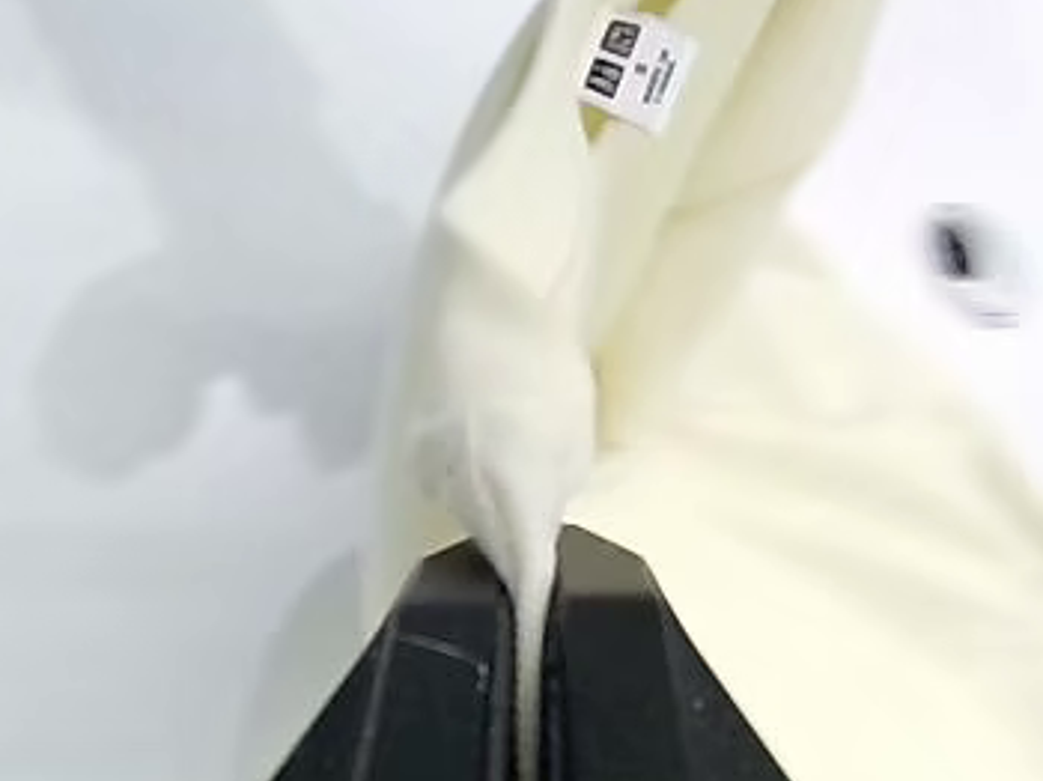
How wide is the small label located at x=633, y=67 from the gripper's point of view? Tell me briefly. Edge to edge, the small label located at x=633, y=67 spans 1.4 cm.
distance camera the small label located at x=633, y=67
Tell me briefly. The camera is separated from the small label located at x=633, y=67 by 12.7 cm.
